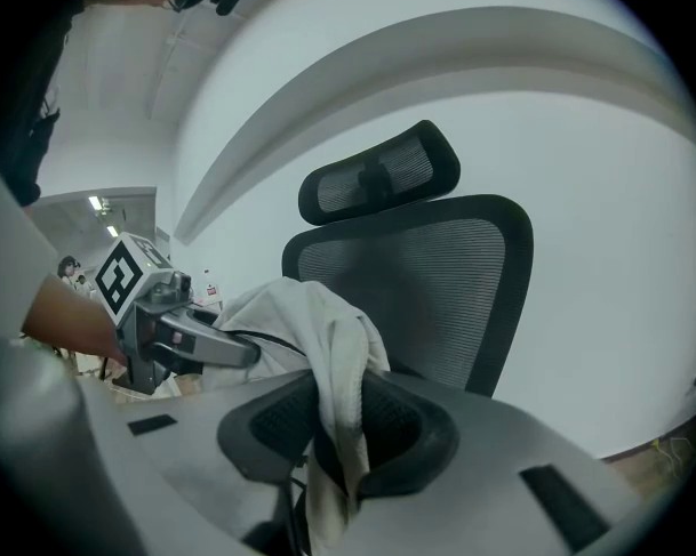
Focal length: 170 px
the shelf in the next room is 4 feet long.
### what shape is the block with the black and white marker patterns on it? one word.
cube

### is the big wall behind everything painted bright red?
no, the wall is white.

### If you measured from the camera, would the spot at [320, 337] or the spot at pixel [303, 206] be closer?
the spot at [320, 337]

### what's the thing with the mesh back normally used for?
it's normally used for sitting on.

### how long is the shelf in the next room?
the shelf in the next room is 4 feet long.

